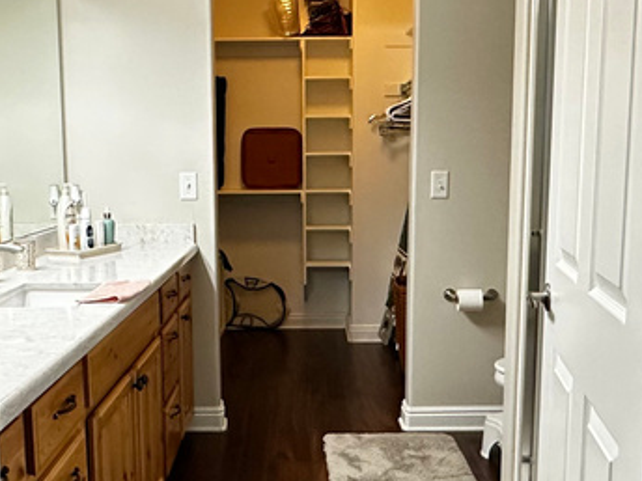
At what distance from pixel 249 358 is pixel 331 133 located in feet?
5.55

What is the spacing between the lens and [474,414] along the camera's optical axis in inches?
124

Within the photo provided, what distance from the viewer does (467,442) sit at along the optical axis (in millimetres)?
3038

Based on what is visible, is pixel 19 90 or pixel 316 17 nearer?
pixel 19 90

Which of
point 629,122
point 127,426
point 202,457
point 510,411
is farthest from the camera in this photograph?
point 202,457

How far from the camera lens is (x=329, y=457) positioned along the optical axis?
2.87 metres

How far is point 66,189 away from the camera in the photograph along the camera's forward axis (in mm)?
2818

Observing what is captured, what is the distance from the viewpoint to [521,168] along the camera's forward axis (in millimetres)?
2256

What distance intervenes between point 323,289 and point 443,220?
213 cm

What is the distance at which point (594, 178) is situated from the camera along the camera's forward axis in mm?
1171

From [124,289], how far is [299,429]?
4.76 feet

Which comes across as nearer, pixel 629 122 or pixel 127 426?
pixel 629 122

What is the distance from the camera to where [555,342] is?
1462 mm

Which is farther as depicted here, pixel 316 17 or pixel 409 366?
pixel 316 17

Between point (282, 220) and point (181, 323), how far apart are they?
7.46 feet

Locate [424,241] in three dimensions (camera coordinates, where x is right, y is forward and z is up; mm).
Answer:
(454, 3136, -11)

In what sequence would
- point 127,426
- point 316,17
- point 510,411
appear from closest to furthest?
point 127,426, point 510,411, point 316,17

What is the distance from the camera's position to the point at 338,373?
4054 mm

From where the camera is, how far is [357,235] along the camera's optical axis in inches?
193

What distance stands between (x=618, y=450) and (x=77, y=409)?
109 centimetres

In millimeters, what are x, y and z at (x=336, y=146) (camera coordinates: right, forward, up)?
(99, 4956, 654)

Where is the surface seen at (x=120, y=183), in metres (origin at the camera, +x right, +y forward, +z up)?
(-0.90, 3.09, 0.25)

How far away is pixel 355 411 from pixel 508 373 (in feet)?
3.98
